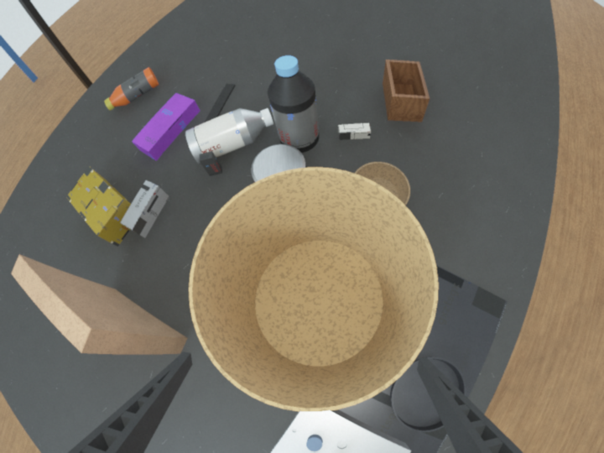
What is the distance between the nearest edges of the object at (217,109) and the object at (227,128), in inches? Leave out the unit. 1
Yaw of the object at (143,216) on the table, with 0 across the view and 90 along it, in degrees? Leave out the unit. 65
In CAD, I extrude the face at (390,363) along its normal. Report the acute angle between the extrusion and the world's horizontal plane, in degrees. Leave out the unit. 8
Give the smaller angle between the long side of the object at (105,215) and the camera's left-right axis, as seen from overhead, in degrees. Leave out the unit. 35
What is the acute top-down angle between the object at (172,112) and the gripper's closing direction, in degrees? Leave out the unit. 58
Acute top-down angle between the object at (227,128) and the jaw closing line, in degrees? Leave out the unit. 22
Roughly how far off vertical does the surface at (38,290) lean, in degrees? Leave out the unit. 90
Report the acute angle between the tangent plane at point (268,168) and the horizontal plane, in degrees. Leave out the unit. 0
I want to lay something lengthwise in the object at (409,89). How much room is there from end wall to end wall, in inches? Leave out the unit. 3
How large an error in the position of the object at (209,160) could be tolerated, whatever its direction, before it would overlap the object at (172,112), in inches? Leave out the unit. 5
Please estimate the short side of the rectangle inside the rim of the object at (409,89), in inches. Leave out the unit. 2
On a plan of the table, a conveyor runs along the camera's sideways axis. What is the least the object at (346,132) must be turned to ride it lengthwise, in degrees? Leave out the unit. 3
